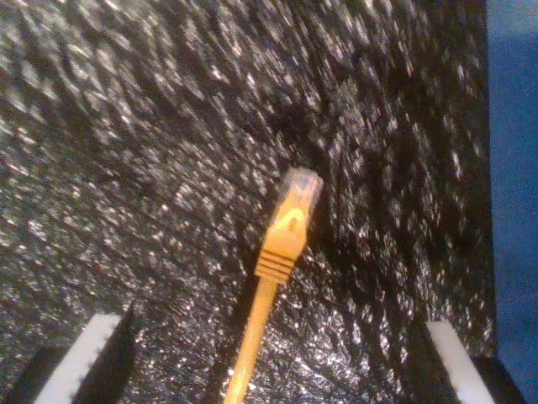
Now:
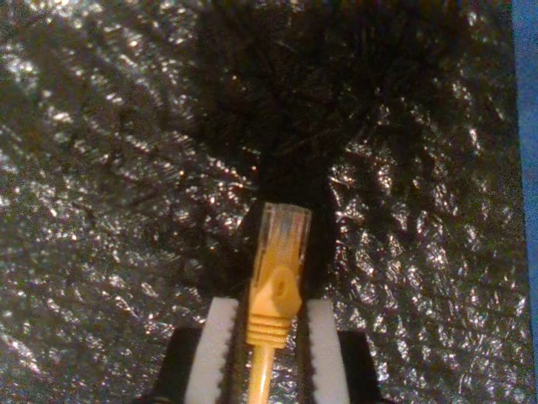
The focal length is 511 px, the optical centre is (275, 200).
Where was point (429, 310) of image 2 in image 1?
[409, 312]
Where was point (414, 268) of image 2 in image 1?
[400, 266]
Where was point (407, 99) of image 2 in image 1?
[410, 117]
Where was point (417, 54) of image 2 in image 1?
[421, 85]
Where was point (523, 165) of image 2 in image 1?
[492, 191]
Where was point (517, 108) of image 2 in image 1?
[489, 143]
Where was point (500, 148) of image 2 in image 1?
[475, 172]
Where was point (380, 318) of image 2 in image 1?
[366, 309]
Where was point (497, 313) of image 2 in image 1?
[465, 329]
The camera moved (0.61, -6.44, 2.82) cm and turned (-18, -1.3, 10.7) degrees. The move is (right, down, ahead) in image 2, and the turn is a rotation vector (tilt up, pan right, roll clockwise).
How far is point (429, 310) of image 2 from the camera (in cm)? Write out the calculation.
In image 1: (409, 312)
Lens distortion: small
Corrected for the turn = (409, 312) rotated by (18, 1.3, -10.7) degrees = (423, 123)
Disparity in y = 123 - 310 = -187 px
Pixels from centre = 123 - 200 = -77 px
Depth = (focal length * move down - pixels from centre * move ahead) / disparity = (511 * (-6.44) - (-77) * 2.82) / (-187) = (-3290.84 - (-217.14)) / (-187) = -3073.7 / (-187) = 16.4 cm
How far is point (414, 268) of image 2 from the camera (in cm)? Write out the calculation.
In image 1: (400, 266)
Lens distortion: small
Corrected for the turn = (400, 266) rotated by (18, 1.3, -10.7) degrees = (410, 79)
Disparity in y = 79 - 268 = -189 px
Pixels from centre = 79 - 200 = -121 px
Depth = (focal length * move down - pixels from centre * move ahead) / disparity = (511 * (-6.44) - (-121) * 2.82) / (-189) = (-3290.84 - (-341.22)) / (-189) = -2949.62 / (-189) = 15.6 cm
